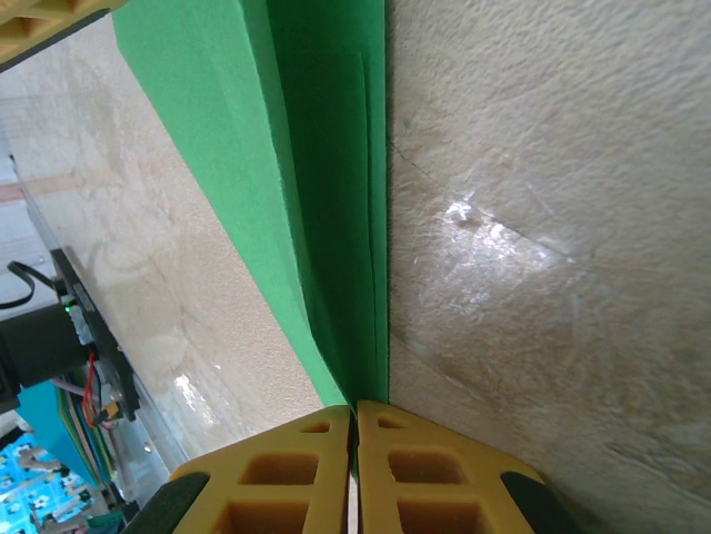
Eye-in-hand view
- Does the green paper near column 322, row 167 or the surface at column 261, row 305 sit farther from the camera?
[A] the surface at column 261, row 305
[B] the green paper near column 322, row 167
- A
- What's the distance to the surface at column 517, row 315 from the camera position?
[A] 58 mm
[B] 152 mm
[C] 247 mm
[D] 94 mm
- A
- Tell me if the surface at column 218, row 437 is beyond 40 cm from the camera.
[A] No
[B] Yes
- A
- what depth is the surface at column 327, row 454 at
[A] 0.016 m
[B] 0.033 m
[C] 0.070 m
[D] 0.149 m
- C
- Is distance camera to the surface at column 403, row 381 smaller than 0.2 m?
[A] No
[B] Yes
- B
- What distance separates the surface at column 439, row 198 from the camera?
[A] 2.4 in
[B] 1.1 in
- A
